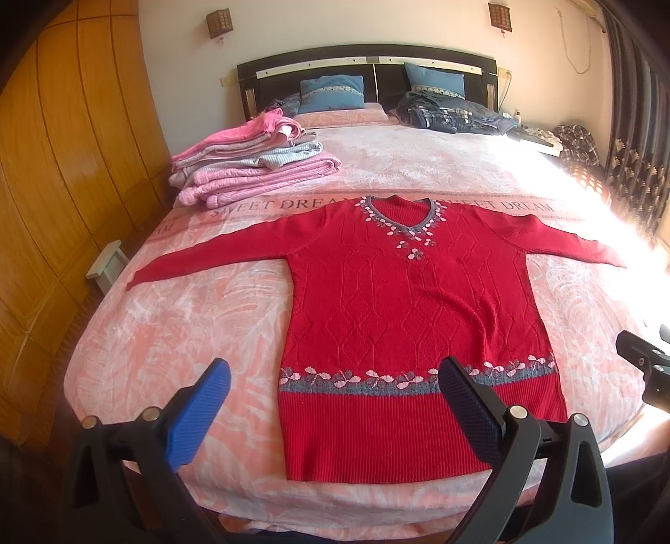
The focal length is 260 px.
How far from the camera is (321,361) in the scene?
0.316m

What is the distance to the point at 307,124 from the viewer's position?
1.273 m

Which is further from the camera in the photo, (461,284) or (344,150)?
(344,150)

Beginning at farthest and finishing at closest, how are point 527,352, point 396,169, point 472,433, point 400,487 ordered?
point 396,169
point 527,352
point 400,487
point 472,433

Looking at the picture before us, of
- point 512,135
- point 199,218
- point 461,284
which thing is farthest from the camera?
point 512,135

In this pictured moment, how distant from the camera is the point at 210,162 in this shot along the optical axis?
0.623 meters

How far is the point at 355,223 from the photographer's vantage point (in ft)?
1.716

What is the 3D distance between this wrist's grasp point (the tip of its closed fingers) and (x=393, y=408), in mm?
184

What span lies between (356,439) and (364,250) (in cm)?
31.6

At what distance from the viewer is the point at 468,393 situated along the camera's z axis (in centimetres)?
8.0

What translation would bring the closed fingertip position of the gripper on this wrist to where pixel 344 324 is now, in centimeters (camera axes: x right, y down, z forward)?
(1.4, 2.1, 22.0)

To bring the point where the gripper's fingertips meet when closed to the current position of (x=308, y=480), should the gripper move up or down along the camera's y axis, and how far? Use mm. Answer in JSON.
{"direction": "down", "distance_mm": 164}

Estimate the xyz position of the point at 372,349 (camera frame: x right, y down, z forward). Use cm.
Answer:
(4.9, 8.3, 32.2)

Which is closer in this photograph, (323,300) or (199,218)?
(323,300)

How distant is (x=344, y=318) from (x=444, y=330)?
0.462ft

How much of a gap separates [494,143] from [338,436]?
1441 mm

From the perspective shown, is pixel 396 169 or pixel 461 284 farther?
pixel 396 169

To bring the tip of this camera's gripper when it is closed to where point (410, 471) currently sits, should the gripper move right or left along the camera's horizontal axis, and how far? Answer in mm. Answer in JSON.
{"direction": "right", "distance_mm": 80}

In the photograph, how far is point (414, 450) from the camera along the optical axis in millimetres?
224

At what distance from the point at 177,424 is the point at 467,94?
2.156 metres

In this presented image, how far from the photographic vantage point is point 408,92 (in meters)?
1.231

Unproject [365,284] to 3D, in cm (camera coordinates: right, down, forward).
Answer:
(4.9, 0.0, 40.0)

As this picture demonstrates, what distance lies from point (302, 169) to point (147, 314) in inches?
21.95

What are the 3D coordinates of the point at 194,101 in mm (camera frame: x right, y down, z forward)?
(-1155, -1504, 1474)

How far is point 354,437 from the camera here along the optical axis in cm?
24.3

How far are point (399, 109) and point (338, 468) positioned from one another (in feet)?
5.487

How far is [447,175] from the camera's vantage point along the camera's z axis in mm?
689
